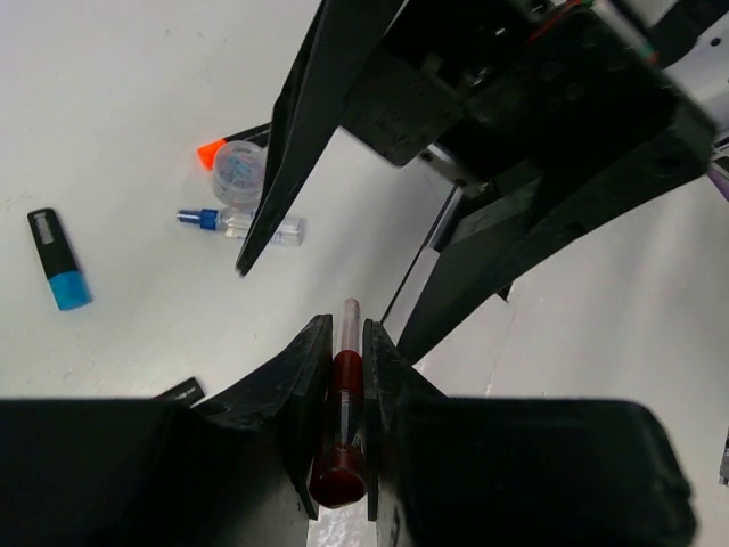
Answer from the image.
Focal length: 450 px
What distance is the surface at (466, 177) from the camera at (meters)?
0.199 m
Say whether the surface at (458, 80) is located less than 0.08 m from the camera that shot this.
no
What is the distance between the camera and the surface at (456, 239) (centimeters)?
18.8 cm
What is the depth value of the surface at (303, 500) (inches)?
3.5 in
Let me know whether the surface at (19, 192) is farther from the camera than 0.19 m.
yes
